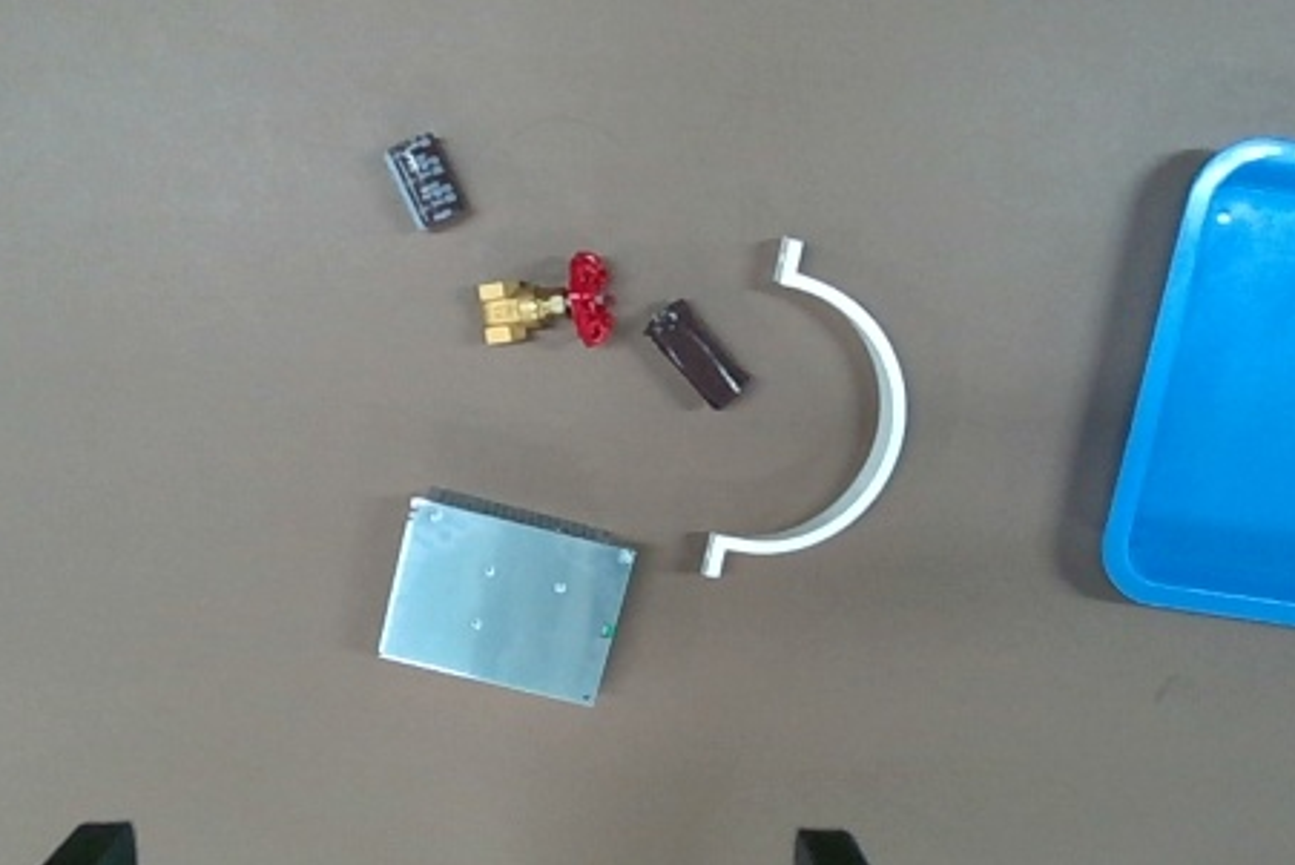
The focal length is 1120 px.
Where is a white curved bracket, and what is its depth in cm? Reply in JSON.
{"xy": [891, 392], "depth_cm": 62.8}
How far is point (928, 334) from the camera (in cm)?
64.4
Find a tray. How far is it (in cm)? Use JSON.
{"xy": [1282, 478], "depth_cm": 65.6}
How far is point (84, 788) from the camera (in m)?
0.711
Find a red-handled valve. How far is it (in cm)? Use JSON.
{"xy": [592, 314], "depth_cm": 60.4}
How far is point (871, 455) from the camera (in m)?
0.657
